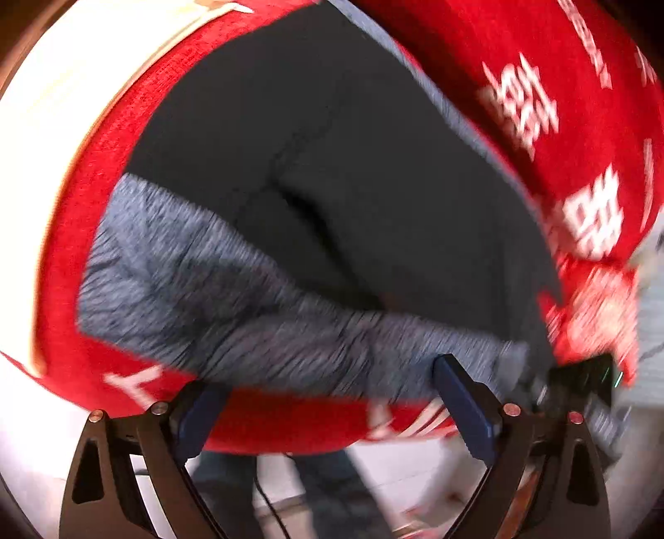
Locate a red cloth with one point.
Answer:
(560, 83)

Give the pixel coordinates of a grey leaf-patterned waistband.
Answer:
[232,307]

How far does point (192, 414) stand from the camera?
67mm

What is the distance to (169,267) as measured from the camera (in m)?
0.082

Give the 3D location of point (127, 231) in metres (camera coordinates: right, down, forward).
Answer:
(-0.079, -0.019, 0.075)

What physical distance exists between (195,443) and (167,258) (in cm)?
6.7

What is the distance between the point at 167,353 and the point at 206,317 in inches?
0.86

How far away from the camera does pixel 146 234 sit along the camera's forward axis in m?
0.079

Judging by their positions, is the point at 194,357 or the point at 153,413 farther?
the point at 194,357

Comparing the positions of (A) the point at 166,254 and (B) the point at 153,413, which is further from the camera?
(A) the point at 166,254

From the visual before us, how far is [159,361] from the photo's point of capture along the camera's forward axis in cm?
7.9

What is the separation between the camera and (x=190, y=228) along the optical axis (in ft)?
0.283

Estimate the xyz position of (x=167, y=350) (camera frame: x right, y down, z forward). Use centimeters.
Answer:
(-6.1, 2.6, 7.9)

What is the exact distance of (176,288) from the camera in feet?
0.274

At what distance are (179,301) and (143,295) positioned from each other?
0.051ft

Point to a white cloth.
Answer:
(62, 124)

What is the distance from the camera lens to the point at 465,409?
0.258 feet

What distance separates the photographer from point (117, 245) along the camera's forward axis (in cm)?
7.3

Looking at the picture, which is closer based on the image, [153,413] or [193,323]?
[153,413]
